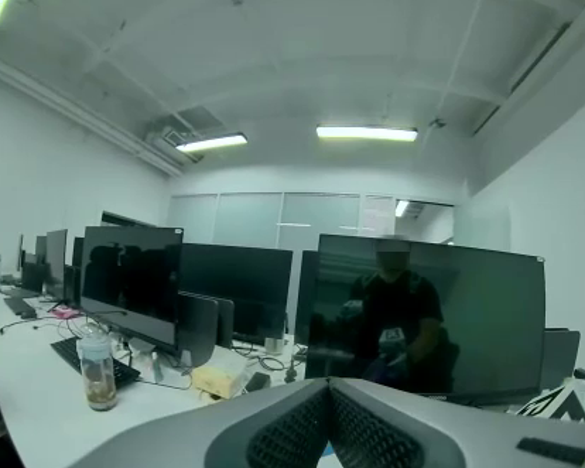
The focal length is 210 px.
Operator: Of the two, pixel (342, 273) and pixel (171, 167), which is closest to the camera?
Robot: pixel (342, 273)
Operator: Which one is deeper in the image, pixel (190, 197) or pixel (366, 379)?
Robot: pixel (190, 197)
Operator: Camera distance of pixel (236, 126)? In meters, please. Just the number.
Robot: 4.17
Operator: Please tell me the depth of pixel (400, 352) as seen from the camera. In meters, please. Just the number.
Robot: 0.39
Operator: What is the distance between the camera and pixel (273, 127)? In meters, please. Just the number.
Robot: 3.98
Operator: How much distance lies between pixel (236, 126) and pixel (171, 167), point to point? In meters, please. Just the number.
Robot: 1.54
